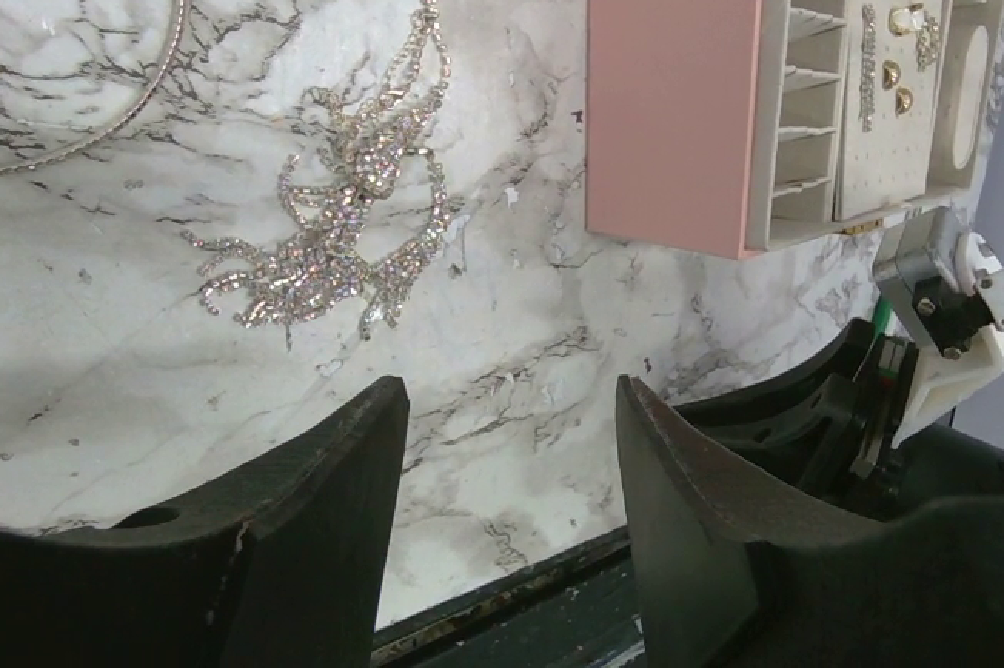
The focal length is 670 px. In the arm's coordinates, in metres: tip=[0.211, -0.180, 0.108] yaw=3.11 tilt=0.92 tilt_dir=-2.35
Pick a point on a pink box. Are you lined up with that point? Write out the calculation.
Pink box: pixel (669, 79)
Spot straight below the gripper: (318, 310)
Gap right in the picture ≈ 0.120 m
Gap up in the picture ≈ 0.076 m
Picture right, in the arm's axes = (cos(yaw), sin(yaw)) = (cos(3.11), sin(3.11)) = (-1.000, 0.032)
Picture up, in the arm's axes = (-sin(yaw), cos(yaw)) = (-0.032, -1.000)
Move = gap right · picture right + gap up · picture up = 0.120 · (-1.000, 0.032) + 0.076 · (-0.032, -1.000) = (-0.122, -0.072) m
Goal = tip + move = (0.211, -0.180) + (-0.122, -0.072) = (0.089, -0.252) m
Length of the move = √((-0.122)² + (-0.072)²) = 0.142 m
Lined up (within 0.02 m)? 0.142 ≥ 0.02, so no
